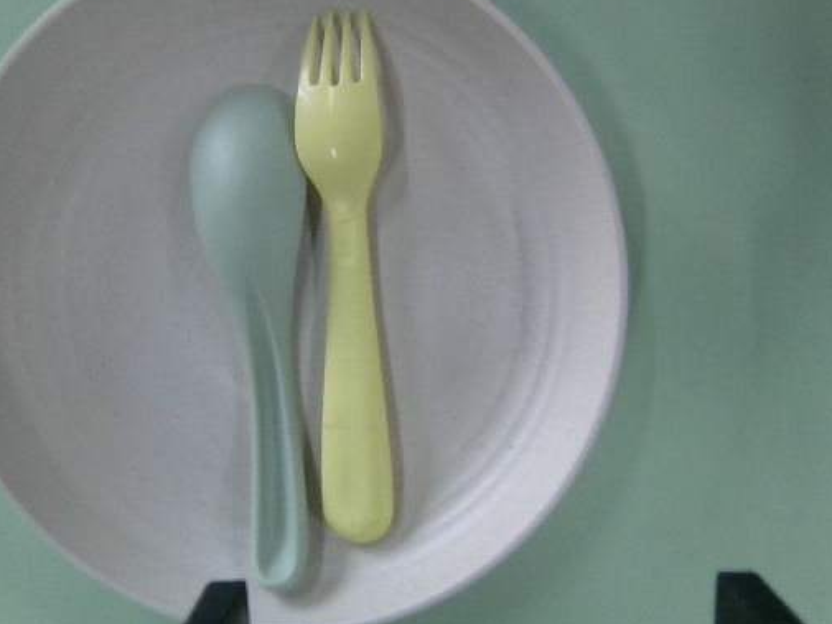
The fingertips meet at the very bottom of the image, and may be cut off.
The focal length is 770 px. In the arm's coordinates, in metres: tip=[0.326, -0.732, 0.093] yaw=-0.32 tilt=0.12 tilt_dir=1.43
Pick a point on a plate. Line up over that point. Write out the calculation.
Plate: at (89, 348)
Spot straight below the gripper: (467, 512)
Offset right in the picture ≈ -0.119 m
Offset up in the picture ≈ 0.052 m
Picture right, in the arm's axes = (cos(yaw), sin(yaw)) = (cos(-0.32), sin(-0.32)) = (0.949, -0.315)
Picture up, in the arm's axes = (-sin(yaw), cos(yaw)) = (0.315, 0.949)
Move = offset right × picture right + offset up × picture up = -0.119 × (0.949, -0.315) + 0.052 × (0.315, 0.949) = (-0.097, 0.087) m
New position = tip + move = (0.326, -0.732) + (-0.097, 0.087) = (0.229, -0.645) m
Distance to move = √((-0.097)² + 0.087²) = 0.130 m
Lined up already (within 0.02 m)? 0.130 ≥ 0.02, so no
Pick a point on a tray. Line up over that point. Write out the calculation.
Tray: at (740, 61)
Spot straight below the gripper: (467, 512)
Offset right in the picture ≈ 0.087 m
Offset up in the picture ≈ 0.137 m
Picture right, in the arm's axes = (cos(yaw), sin(yaw)) = (cos(-0.32), sin(-0.32)) = (0.949, -0.315)
Picture up, in the arm's axes = (-sin(yaw), cos(yaw)) = (0.315, 0.949)
Move = offset right × picture right + offset up × picture up = 0.087 × (0.949, -0.315) + 0.137 × (0.315, 0.949) = (0.126, 0.103) m
New position = tip + move = (0.326, -0.732) + (0.126, 0.103) = (0.452, -0.629) m
Distance to move = √(0.126² + 0.103²) = 0.163 m
Lined up already (within 0.02 m)? 0.163 ≥ 0.02, so no
